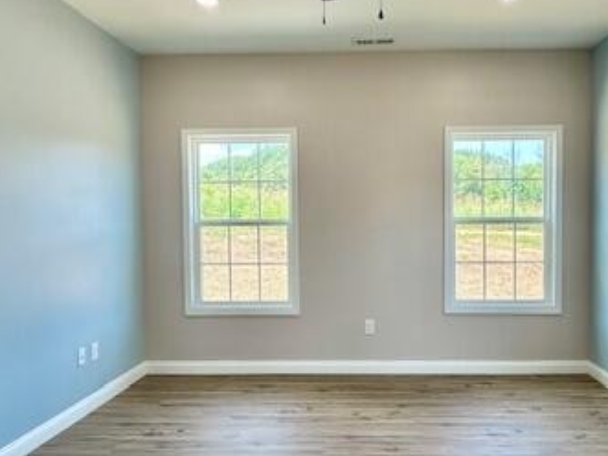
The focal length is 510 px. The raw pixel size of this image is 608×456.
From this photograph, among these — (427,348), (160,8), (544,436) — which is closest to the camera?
(544,436)

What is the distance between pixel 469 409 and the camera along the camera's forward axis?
3.34 meters

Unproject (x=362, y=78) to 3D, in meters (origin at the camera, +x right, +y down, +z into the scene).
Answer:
(0.51, -1.23, 4.20)

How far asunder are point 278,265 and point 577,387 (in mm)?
2565

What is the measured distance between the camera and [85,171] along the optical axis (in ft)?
12.1

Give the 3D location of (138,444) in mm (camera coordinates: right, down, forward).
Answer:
(-944, 1270, 3109)

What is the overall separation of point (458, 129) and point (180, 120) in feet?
7.58

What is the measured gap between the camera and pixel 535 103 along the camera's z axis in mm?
3994

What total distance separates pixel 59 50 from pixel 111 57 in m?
0.64

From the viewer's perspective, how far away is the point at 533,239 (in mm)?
4064

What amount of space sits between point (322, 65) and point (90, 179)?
1971 mm

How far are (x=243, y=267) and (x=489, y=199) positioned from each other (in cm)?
216

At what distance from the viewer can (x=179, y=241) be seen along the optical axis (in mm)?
4463

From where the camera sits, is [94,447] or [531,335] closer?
[94,447]

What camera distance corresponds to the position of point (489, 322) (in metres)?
4.06

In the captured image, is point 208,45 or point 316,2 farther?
point 208,45

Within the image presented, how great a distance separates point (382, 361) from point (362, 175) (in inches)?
61.3

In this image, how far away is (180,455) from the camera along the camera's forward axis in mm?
2926

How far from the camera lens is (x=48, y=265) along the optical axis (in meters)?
3.27

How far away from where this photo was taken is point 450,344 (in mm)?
4105

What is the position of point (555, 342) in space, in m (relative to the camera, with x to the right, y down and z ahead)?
(2.10, 0.96, 3.99)

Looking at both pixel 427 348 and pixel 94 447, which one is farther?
pixel 427 348

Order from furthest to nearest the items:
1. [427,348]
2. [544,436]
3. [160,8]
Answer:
1. [427,348]
2. [160,8]
3. [544,436]
